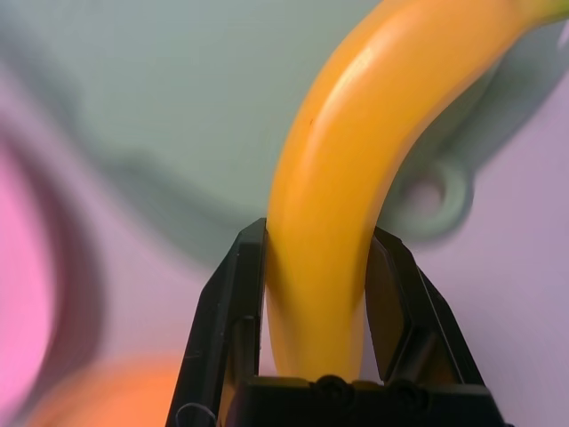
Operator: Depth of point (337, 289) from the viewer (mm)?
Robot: 109 mm
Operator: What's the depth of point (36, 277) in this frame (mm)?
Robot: 157 mm
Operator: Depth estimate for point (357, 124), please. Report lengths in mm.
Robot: 98 mm
